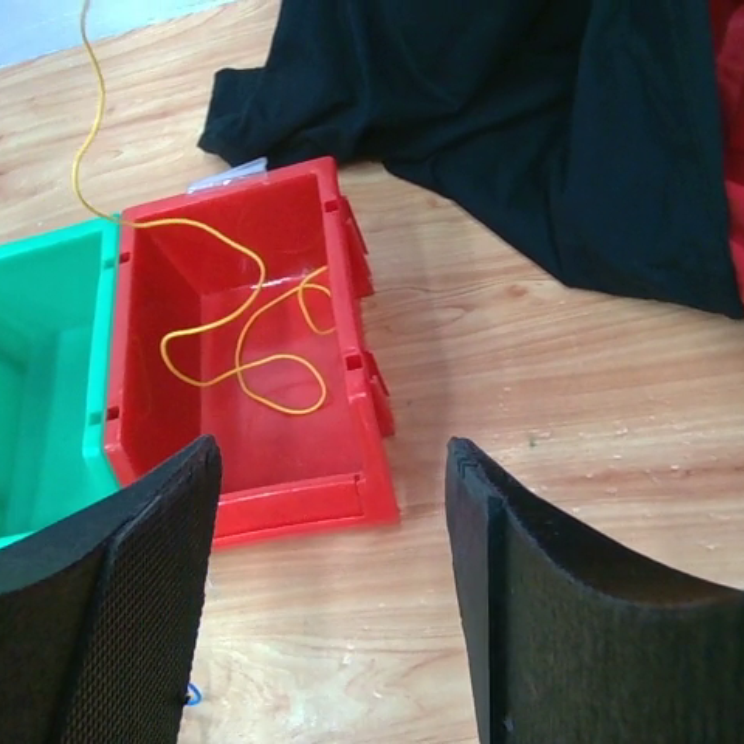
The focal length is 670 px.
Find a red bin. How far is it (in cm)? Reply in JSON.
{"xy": [307, 504], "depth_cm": 30.1}
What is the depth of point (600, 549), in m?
0.085
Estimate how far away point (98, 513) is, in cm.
9.8
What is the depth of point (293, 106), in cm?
39.7
